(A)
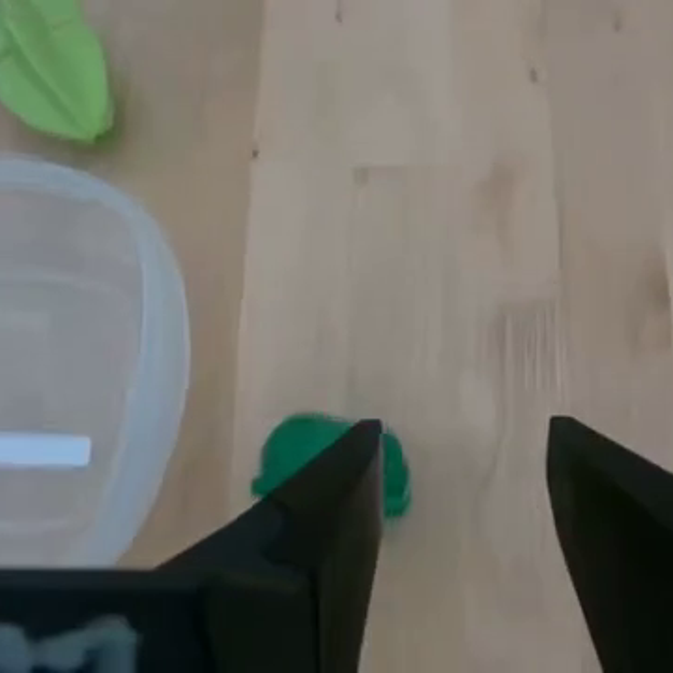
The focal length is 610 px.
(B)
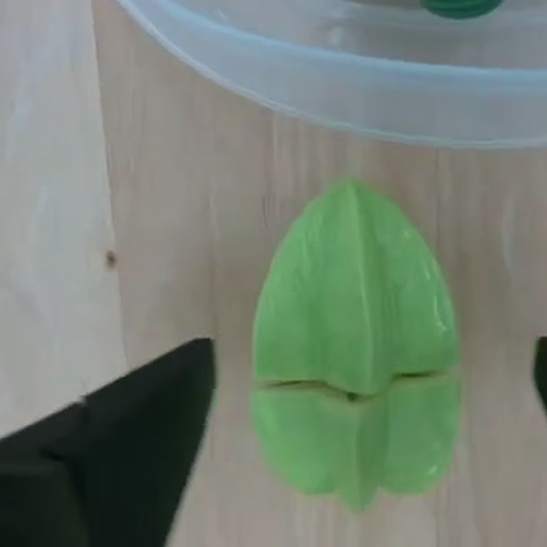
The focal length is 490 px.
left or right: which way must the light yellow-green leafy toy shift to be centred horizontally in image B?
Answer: left
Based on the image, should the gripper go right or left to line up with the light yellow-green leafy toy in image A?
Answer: left
